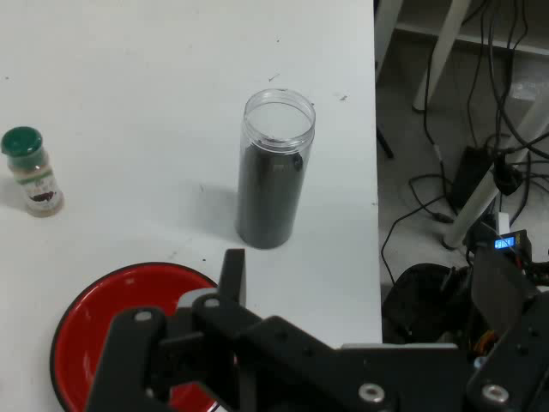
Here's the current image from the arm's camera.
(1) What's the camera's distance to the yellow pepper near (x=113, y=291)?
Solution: I can't answer that: there isn't a yellow pepper in the photo.
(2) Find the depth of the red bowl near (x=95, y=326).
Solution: Around 46 centimetres.
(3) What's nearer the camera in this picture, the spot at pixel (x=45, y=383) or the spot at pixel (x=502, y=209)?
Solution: The spot at pixel (x=45, y=383) is nearer the lens.
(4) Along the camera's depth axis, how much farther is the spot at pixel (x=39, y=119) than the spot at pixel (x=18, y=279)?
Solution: The gap is 12 centimetres.
